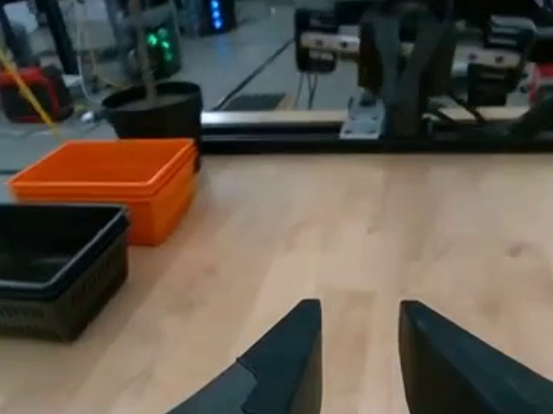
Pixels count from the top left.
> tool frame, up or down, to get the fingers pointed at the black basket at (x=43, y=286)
Down.
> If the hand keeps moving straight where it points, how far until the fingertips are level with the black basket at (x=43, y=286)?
Roughly 20.0 cm.
